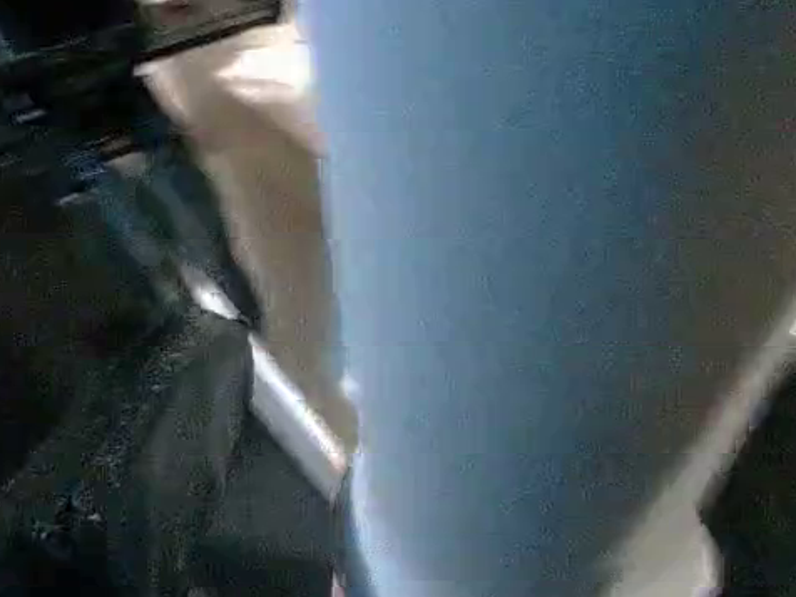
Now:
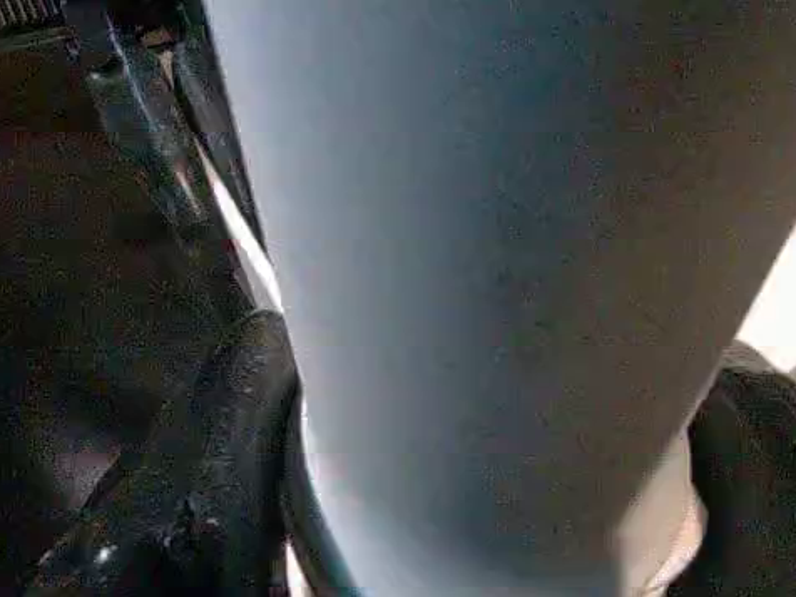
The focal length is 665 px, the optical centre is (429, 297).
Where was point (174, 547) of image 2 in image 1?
on the gripper
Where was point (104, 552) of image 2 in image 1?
on the gripper
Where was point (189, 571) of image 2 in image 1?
on the gripper
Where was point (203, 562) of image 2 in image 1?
on the gripper
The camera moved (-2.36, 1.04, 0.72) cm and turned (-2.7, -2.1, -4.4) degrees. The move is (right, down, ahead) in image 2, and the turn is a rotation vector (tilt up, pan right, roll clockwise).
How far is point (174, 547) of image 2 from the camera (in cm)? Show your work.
In image 1: it moves with the camera, so can't triangulate
Depth by eye ≈ 6.2 cm
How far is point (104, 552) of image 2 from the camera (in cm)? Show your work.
In image 1: it moves with the camera, so can't triangulate
Depth by eye ≈ 6.0 cm
